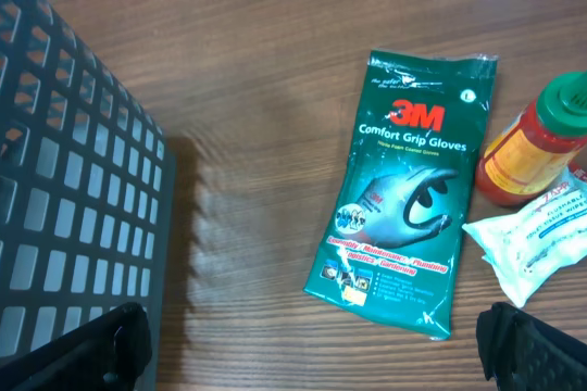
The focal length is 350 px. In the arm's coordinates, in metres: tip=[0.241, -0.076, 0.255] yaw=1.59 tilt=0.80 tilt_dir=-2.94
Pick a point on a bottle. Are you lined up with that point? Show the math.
Bottle: at (527, 156)
Going straight down, the gripper lands at: (366, 319)
Gap right in the image ≈ 0.127 m
Gap up in the image ≈ 0.115 m
Image right, in the arm's axes = (cos(yaw), sin(yaw)) = (cos(1.59), sin(1.59)) = (-0.019, 1.000)
Image up, in the arm's axes = (-sin(yaw), cos(yaw)) = (-1.000, -0.019)
Move = gap right × image right + gap up × image up = 0.127 × (-0.019, 1.000) + 0.115 × (-1.000, -0.019) = (-0.117, 0.125) m
Goal = tip + move = (0.241, -0.076) + (-0.117, 0.125) = (0.124, 0.049) m
Length of the move = √((-0.117)² + 0.125²) = 0.171 m
Lined up (within 0.02 m)? 0.171 ≥ 0.02, so no
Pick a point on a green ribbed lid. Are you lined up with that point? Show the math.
Green ribbed lid: at (575, 104)
Going straight down, the gripper lands at: (366, 319)
Gap right in the image ≈ 0.138 m
Gap up in the image ≈ 0.123 m
Image right, in the arm's axes = (cos(yaw), sin(yaw)) = (cos(1.59), sin(1.59)) = (-0.019, 1.000)
Image up, in the arm's axes = (-sin(yaw), cos(yaw)) = (-1.000, -0.019)
Move = gap right × image right + gap up × image up = 0.138 × (-0.019, 1.000) + 0.123 × (-1.000, -0.019) = (-0.126, 0.136) m
Goal = tip + move = (0.241, -0.076) + (-0.126, 0.136) = (0.115, 0.060) m
Length of the move = √((-0.126)² + 0.136²) = 0.185 m
Lined up (within 0.02 m)? 0.185 ≥ 0.02, so no
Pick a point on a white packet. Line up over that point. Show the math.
White packet: at (537, 240)
Going straight down, the gripper lands at: (366, 319)
Gap right in the image ≈ 0.150 m
Gap up in the image ≈ 0.065 m
Image right, in the arm's axes = (cos(yaw), sin(yaw)) = (cos(1.59), sin(1.59)) = (-0.019, 1.000)
Image up, in the arm's axes = (-sin(yaw), cos(yaw)) = (-1.000, -0.019)
Move = gap right × image right + gap up × image up = 0.150 × (-0.019, 1.000) + 0.065 × (-1.000, -0.019) = (-0.068, 0.149) m
Goal = tip + move = (0.241, -0.076) + (-0.068, 0.149) = (0.173, 0.073) m
Length of the move = √((-0.068)² + 0.149²) = 0.164 m
Lined up already (within 0.02 m)? 0.164 ≥ 0.02, so no
